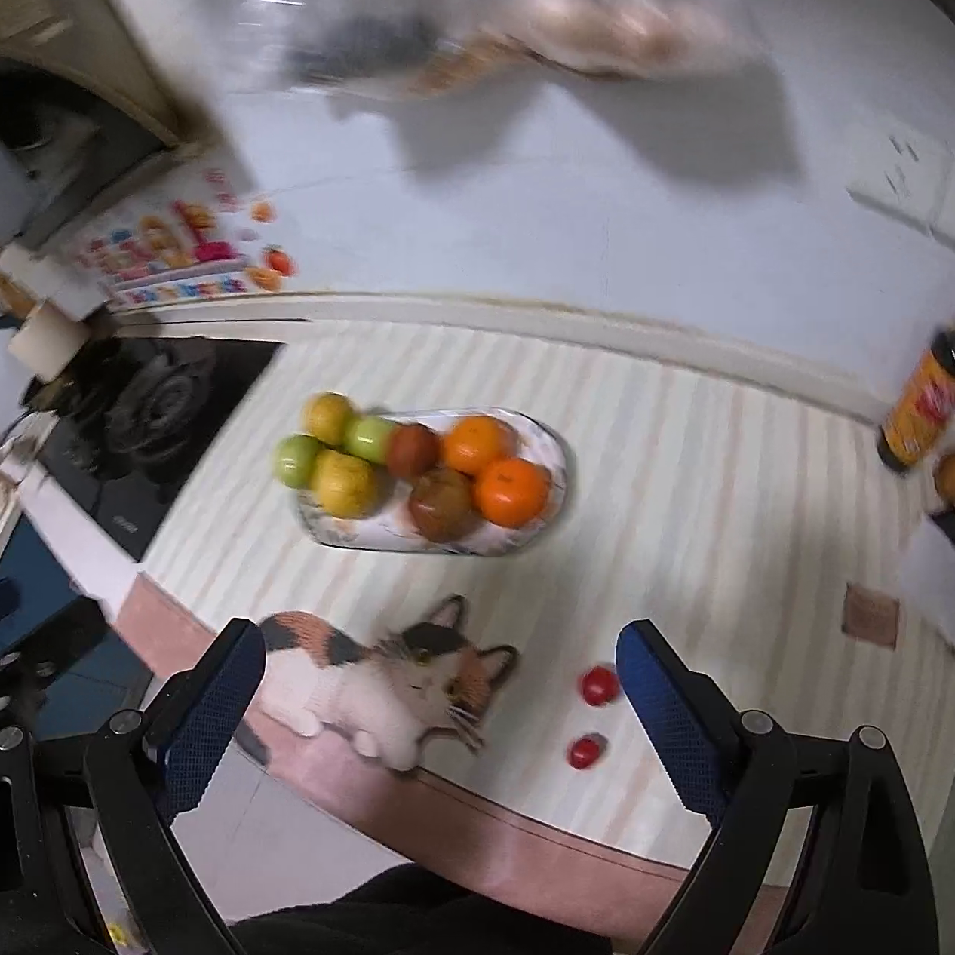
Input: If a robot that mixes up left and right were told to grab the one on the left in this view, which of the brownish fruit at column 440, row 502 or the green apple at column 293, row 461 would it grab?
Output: the brownish fruit
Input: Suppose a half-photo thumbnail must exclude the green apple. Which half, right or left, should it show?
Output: right
